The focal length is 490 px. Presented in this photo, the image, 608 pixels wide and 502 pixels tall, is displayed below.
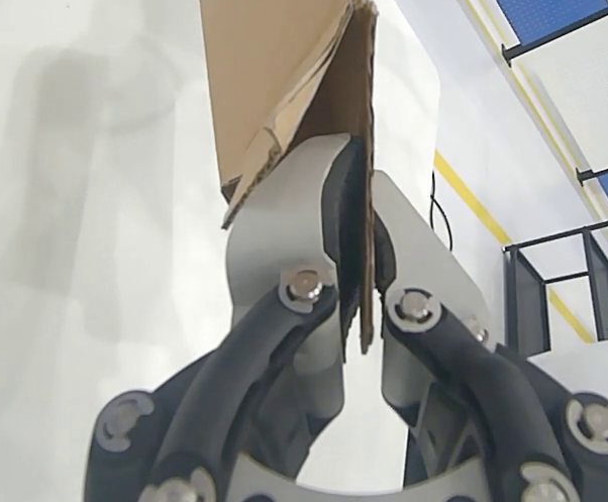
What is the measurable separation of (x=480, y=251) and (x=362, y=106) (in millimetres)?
2103

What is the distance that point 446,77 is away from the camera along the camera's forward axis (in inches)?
91.43

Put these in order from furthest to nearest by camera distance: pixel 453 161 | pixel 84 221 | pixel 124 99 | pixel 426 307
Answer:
pixel 453 161
pixel 124 99
pixel 84 221
pixel 426 307

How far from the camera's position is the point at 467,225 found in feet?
6.722

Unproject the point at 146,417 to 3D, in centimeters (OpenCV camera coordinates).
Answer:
(-2.4, 2.5, 8.1)

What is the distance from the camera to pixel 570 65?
10.088 feet

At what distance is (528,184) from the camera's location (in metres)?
2.775

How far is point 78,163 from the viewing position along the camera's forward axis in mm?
259

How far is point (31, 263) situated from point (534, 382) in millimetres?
224

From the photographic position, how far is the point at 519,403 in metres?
0.072

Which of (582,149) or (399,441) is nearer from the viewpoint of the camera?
(399,441)

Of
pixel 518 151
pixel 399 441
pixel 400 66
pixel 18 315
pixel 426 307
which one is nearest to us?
pixel 426 307

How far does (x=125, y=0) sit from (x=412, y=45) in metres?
0.451

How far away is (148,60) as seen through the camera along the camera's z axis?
0.992 ft

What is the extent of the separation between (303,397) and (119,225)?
20.5cm

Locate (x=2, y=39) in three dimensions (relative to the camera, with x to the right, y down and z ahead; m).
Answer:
(-0.149, -0.103, 0.239)

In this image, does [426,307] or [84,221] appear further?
[84,221]

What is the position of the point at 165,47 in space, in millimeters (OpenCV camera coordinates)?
(-92, -133, 314)

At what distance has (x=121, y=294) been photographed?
0.264 metres

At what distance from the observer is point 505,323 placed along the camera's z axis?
2.079 m

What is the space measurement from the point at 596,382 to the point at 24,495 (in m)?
0.478

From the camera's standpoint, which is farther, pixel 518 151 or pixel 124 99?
pixel 518 151

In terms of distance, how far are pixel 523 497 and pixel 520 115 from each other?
3.443m
